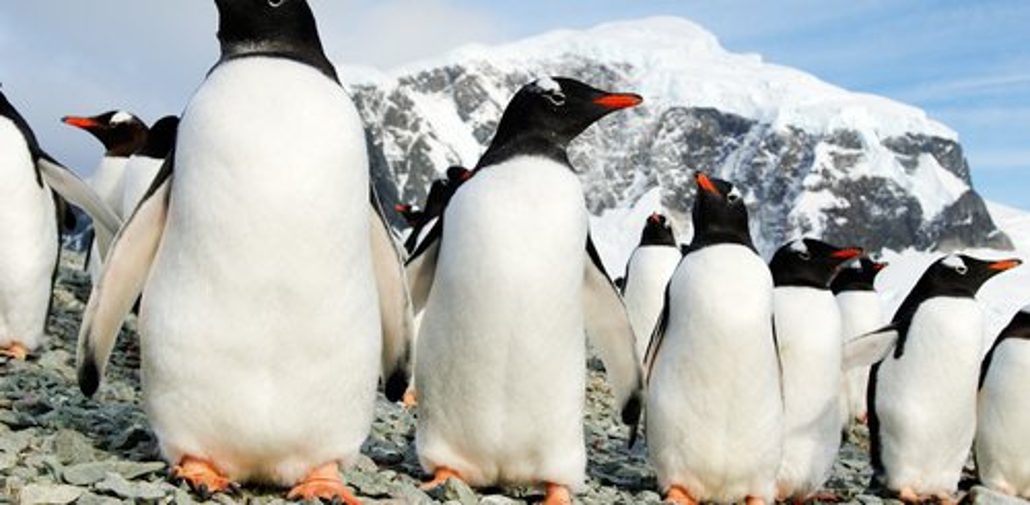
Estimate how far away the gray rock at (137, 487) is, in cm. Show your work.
Endpoints: (97, 482), (166, 496)
Actual size: about 20.6 cm
Size in pixels = sqrt((166 - 97)^2 + (496 - 482)^2) = 70 px
Focal length: about 1090 px
Distance from the camera = focal length * actual size / size in pixels = 1090 * 20.6 / 70 = 320.8 cm
